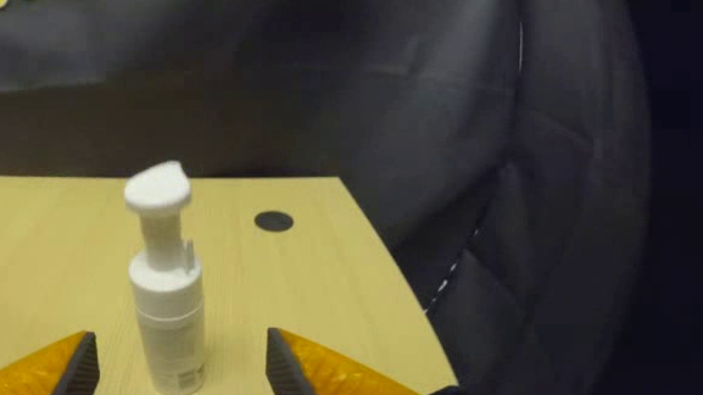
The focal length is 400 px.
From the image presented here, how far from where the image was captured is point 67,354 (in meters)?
0.095

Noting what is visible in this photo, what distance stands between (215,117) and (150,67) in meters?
0.146

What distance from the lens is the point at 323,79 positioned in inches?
25.84

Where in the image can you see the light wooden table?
[88,231]

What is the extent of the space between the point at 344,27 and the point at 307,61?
0.307 ft

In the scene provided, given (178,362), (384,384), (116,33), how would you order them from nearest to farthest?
(384,384) → (178,362) → (116,33)

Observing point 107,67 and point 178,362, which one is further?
point 107,67

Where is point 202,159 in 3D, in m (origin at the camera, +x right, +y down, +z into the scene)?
(-0.257, -0.079, 0.664)

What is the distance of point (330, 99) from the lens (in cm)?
67.6

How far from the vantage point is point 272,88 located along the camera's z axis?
25.15 inches

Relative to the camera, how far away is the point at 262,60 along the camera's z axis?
612 millimetres

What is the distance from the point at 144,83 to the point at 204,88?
10.1 cm

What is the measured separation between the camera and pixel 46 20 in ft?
1.508

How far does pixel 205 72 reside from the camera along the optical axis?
593mm

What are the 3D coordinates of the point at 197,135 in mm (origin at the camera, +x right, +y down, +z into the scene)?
(-257, -122, 640)

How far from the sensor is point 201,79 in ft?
1.959

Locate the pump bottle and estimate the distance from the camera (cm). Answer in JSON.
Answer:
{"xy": [166, 285], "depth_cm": 18.1}

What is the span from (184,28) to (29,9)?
282 millimetres

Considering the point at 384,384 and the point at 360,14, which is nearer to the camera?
the point at 384,384
